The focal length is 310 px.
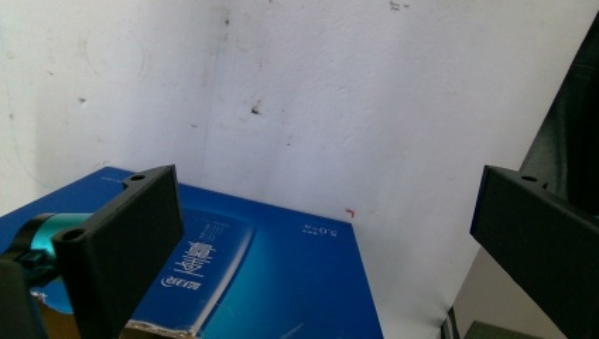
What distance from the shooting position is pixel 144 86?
27.0 centimetres

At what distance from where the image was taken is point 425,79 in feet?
0.877

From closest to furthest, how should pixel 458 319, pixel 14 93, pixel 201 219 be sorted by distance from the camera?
pixel 201 219, pixel 14 93, pixel 458 319

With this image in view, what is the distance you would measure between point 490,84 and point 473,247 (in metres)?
0.168

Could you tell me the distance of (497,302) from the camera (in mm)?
346

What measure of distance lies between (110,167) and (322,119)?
20.7cm

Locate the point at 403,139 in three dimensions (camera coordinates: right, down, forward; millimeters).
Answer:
(96, -28, 284)

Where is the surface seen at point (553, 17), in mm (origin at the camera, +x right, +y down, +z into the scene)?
(208, -125, 251)

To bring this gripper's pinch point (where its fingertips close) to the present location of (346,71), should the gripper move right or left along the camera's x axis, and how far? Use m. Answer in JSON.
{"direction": "right", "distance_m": 0.031}

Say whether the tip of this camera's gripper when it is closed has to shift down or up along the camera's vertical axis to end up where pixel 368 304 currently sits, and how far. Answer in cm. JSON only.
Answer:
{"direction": "down", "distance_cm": 8.3}

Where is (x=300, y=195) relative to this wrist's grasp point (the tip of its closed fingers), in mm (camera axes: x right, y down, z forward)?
(-9, 18, 189)

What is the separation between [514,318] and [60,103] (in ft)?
1.732

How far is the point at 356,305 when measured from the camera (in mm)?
201

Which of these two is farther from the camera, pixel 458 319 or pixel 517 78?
pixel 458 319

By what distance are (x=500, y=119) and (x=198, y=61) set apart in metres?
0.275

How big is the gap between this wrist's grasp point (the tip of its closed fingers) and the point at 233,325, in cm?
10.1

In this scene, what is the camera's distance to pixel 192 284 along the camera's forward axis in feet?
0.597

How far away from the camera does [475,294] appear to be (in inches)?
13.46

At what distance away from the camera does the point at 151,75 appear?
0.875 feet

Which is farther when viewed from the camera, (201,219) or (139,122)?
(139,122)

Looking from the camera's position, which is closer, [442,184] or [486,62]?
[486,62]

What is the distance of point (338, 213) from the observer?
0.309m

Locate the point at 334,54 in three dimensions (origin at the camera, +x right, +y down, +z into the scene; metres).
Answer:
(0.029, -0.098, 0.261)

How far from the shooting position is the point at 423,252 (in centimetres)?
32.4

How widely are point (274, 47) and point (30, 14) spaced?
20.3cm

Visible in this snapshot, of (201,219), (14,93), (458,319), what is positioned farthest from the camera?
(458,319)

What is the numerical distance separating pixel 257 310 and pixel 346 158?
161 millimetres
